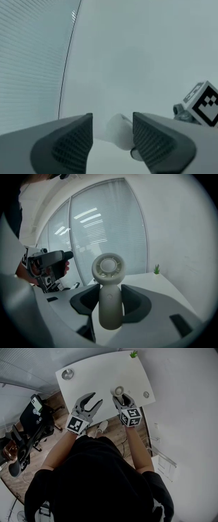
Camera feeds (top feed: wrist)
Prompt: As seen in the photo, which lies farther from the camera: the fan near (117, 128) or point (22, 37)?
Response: Point (22, 37).

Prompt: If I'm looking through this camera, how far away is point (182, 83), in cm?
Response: 66.9 centimeters from the camera.

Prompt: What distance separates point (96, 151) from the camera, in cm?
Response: I'd say 57.6 centimeters.

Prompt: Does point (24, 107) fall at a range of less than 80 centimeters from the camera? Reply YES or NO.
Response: YES.

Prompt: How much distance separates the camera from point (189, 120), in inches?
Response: I'd estimate 6.4 inches.

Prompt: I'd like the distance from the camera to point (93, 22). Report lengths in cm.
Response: 89.9 centimeters or so.

